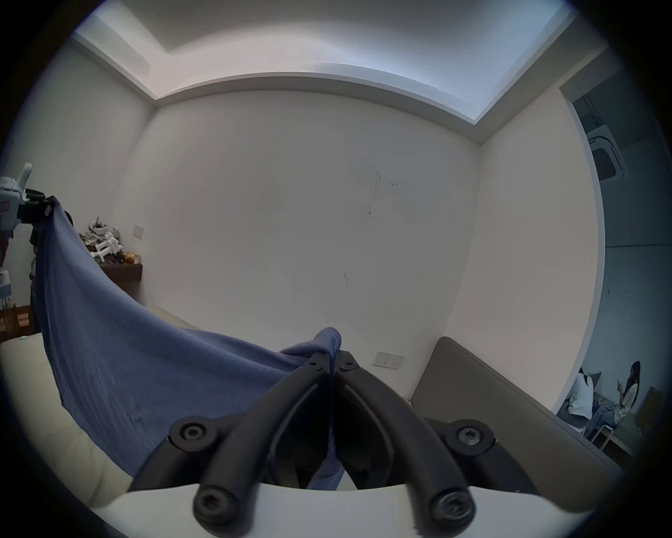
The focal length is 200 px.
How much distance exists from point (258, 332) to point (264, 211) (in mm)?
712

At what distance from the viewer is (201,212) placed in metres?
1.091

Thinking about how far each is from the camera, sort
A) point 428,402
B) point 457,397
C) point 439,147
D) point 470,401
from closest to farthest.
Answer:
point 470,401
point 457,397
point 428,402
point 439,147

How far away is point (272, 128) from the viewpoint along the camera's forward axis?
1.057 meters

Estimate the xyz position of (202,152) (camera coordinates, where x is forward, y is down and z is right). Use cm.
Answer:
(108.2, -86.2, -98.5)

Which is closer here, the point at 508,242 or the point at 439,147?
the point at 508,242

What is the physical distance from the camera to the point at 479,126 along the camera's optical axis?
84.8 centimetres

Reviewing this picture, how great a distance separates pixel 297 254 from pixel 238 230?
0.400m

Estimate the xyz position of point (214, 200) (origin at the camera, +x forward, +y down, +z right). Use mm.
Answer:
(1084, -444, -788)

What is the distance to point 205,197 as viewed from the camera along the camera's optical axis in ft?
3.565

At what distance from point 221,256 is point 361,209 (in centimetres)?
87.6

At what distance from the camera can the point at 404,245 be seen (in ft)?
3.429

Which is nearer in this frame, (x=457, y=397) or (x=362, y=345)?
(x=457, y=397)

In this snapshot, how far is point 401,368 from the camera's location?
3.490 feet

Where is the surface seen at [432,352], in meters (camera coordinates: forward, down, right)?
(1.046, 0.502, 0.581)

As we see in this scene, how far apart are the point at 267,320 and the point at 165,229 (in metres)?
1.066

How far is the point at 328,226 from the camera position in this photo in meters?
1.061

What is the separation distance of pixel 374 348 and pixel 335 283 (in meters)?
0.439

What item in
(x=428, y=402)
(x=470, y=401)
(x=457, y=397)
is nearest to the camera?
(x=470, y=401)

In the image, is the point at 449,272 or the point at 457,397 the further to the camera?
the point at 449,272

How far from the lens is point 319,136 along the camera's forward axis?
104.7cm

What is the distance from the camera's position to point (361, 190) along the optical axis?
1.047 meters

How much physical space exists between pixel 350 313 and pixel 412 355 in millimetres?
462
